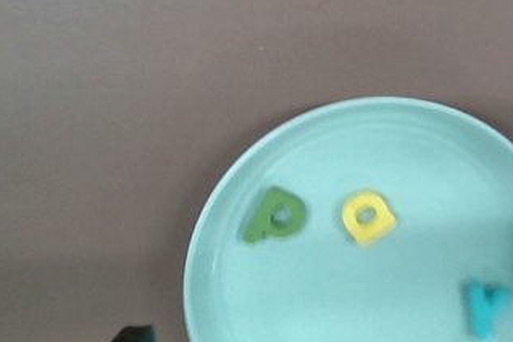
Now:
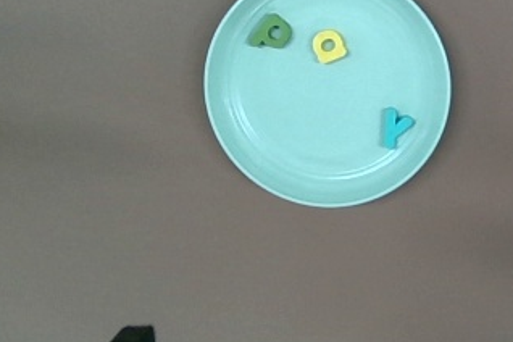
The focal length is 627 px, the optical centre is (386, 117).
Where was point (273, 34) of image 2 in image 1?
[278, 218]
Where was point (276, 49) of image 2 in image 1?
[287, 238]
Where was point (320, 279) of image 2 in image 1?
out of view
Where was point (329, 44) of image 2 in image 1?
[367, 213]
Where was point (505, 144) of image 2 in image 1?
out of view
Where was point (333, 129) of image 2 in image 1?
[395, 333]
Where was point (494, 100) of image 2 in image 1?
out of view
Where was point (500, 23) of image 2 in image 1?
out of view
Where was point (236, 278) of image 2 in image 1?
out of view
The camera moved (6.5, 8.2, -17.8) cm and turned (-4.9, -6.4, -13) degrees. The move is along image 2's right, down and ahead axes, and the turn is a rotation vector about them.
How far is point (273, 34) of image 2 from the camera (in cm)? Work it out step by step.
Match in image 1: (278, 218)
Lens distortion: small
Corrected for the turn = (278, 218) rotated by (4.9, 6.4, 13) degrees = (336, 145)
Disparity in y = 145 - 34 = 111 px
Pixels from centre = 145 - 117 = 28 px
Depth = (focal length * move down - pixels from centre * move ahead) / disparity = (627 * 8.2 - 28 * (-17.8)) / 111 = (5141.4 - (-498.4)) / 111 = 5639.8 / 111 = 50.8 cm
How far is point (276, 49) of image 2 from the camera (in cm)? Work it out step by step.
Match in image 1: (287, 238)
Lens distortion: small
Corrected for the turn = (287, 238) rotated by (4.9, 6.4, 13) degrees = (340, 166)
Disparity in y = 166 - 49 = 117 px
Pixels from centre = 166 - 117 = 49 px
Depth = (focal length * move down - pixels from centre * move ahead) / disparity = (627 * 8.2 - 49 * (-17.8)) / 117 = (5141.4 - (-872.2)) / 117 = 6013.6 / 117 = 51.4 cm
